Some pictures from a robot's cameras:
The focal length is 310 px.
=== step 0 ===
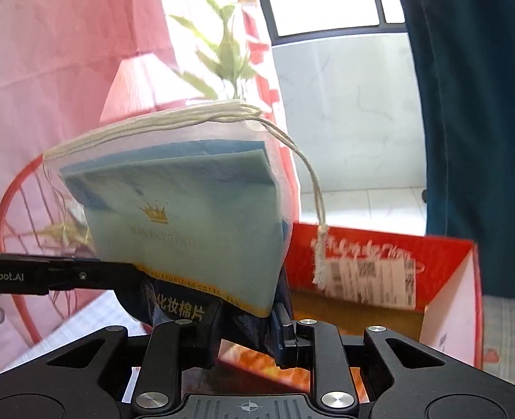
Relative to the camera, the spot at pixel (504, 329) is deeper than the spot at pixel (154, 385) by 25 cm.
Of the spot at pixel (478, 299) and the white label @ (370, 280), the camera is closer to the spot at pixel (478, 299).
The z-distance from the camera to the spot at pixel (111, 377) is 6 cm.
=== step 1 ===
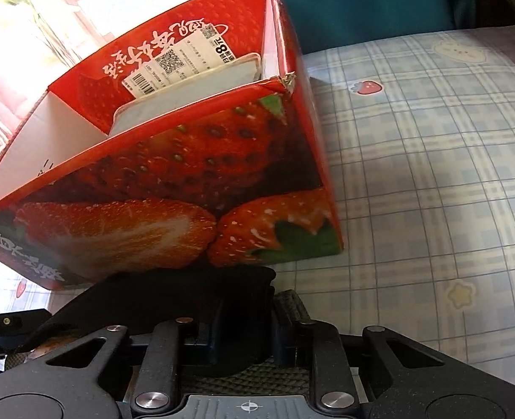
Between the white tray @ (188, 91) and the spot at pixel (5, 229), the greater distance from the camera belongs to the white tray @ (188, 91).
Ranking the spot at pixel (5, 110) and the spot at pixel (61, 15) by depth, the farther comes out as the spot at pixel (61, 15).
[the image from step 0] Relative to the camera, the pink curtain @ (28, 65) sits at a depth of 40 cm.
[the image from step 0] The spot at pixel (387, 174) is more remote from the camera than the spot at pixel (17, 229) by 148 cm.
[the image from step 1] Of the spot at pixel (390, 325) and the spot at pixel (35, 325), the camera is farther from the spot at pixel (35, 325).
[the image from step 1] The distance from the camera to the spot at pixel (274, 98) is 10 cm.
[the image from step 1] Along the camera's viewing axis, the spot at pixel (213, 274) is 20 cm out.
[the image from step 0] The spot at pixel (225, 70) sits 79 cm from the camera.
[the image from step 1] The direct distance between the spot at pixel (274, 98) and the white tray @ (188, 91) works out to 22 cm.
